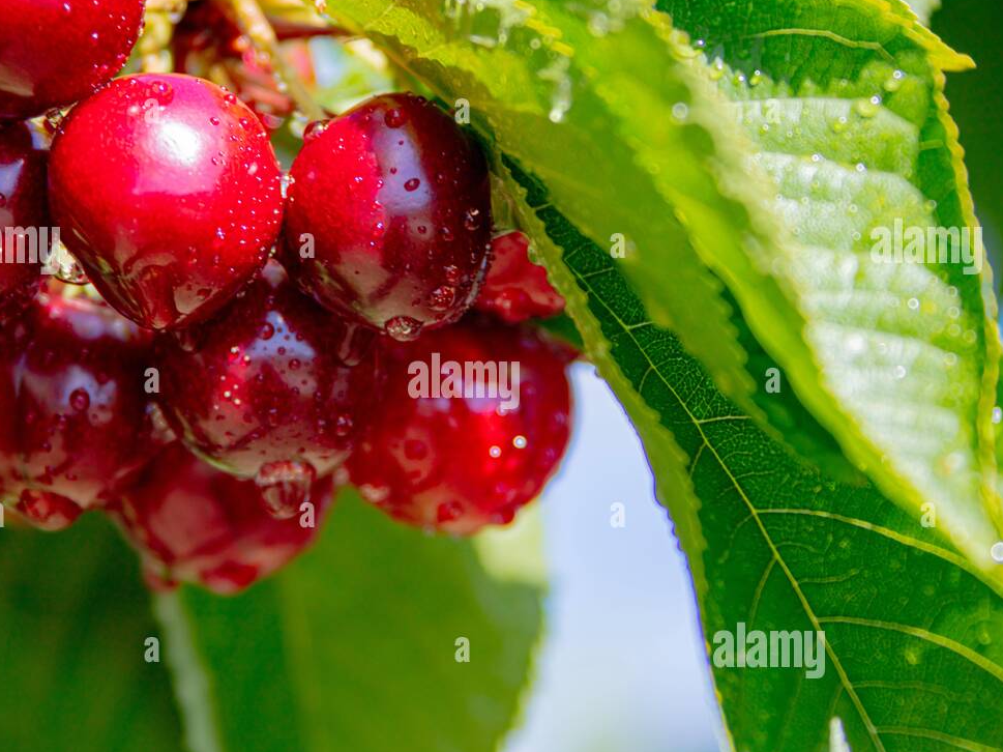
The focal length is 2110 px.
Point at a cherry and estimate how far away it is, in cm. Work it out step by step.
Location: (167, 196)
Opposite edges: (137, 78), (196, 318)
Apparent size = sqrt((196 - 137)**2 + (318 - 78)**2) = 247 px
Actual size ~ 2.4 cm
Depth = focal length * actual size / apparent size = 2110 * 2.4 / 247 = 20.5 cm
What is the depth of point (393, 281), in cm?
21.0
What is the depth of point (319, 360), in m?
0.226
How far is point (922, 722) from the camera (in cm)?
22.3
